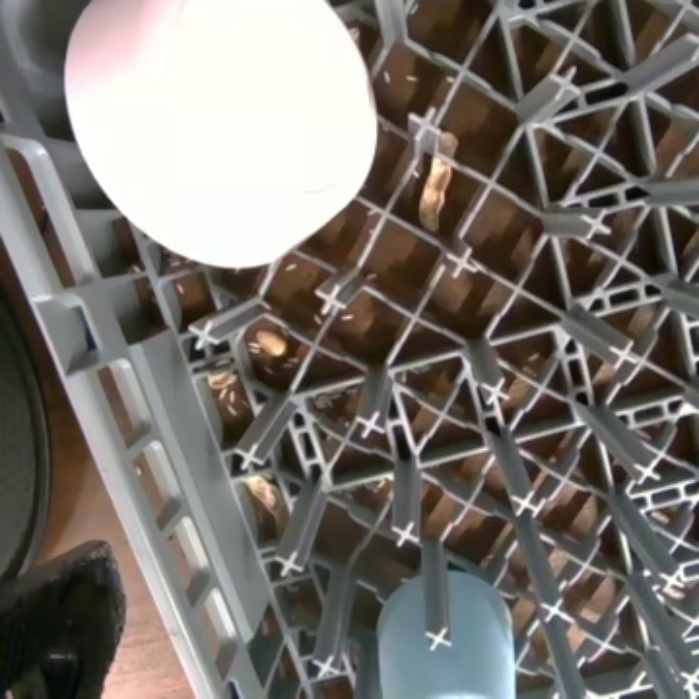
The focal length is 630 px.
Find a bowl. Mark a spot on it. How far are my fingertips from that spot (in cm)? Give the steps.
Where the fingertips would meet: at (416, 580), depth ≈ 9.5 cm
Bowl: at (222, 117), depth ≈ 21.3 cm
Forward = object depth - fingertip depth = 21.3 - 9.5 = 11.8 cm
Right of the fingertips ≈ -6.6 cm
Down from the fingertips ≈ -11.3 cm
Total distance = √(forward² + right² + down²) = √(11.8² + (-6.6)² + (-11.3)²) = 17.6 cm
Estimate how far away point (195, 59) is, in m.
0.21
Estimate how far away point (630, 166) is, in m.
0.32
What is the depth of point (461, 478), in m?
0.35
